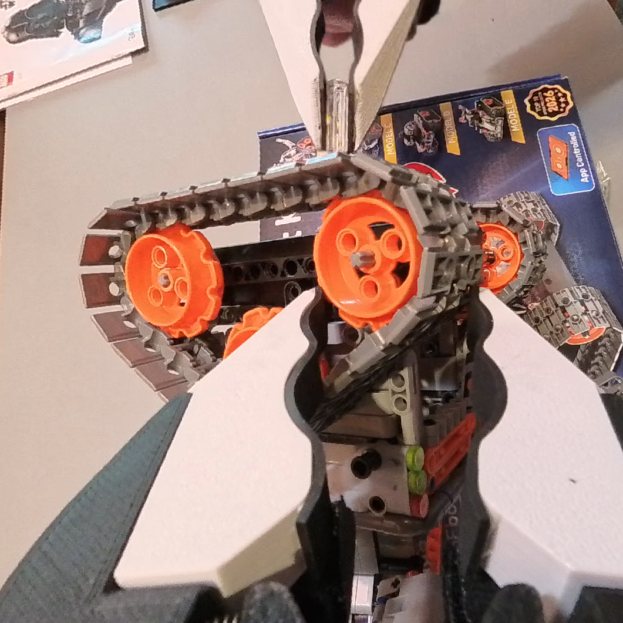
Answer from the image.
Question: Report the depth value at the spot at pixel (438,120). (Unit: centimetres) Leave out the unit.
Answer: 32.5

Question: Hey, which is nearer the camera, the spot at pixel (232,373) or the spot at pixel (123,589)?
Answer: spot at pixel (123,589)

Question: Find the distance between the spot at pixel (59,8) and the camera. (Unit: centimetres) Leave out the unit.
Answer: 60.4

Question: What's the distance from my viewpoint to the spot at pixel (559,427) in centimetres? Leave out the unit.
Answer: 7.6

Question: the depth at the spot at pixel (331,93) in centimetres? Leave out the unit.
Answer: 19.3

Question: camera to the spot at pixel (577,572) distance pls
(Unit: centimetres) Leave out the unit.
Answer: 5.4

